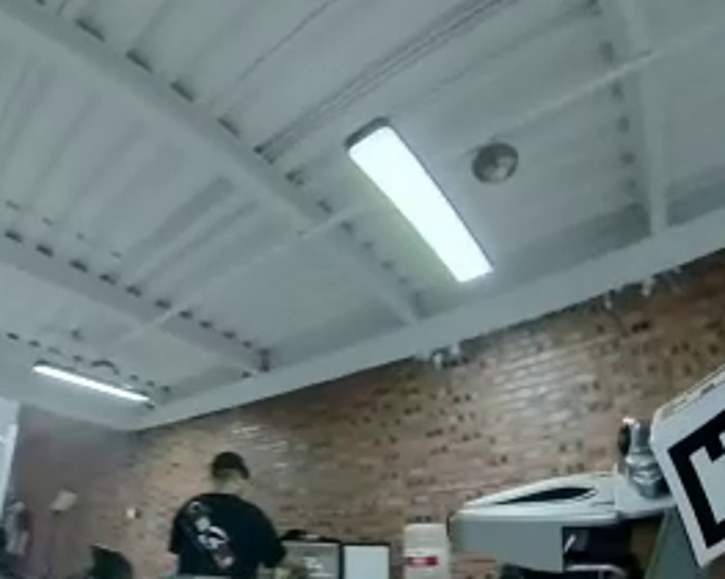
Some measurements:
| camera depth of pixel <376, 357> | 423.8 centimeters |
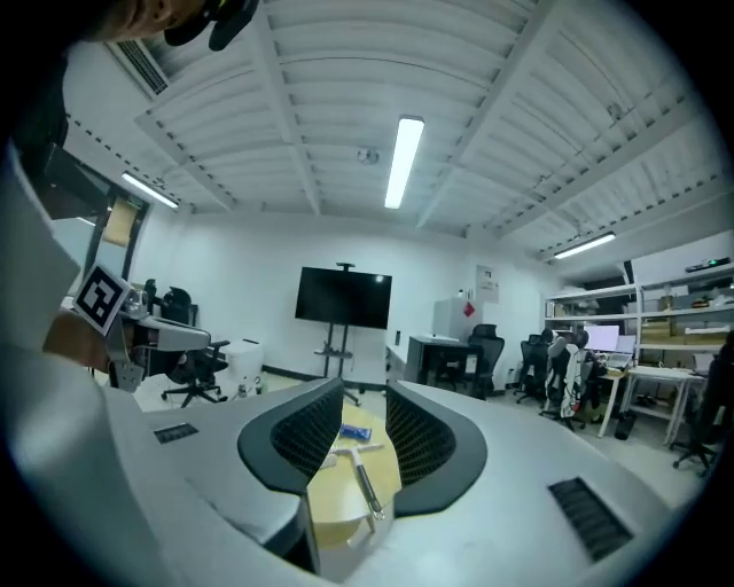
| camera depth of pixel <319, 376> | 364.1 centimeters |
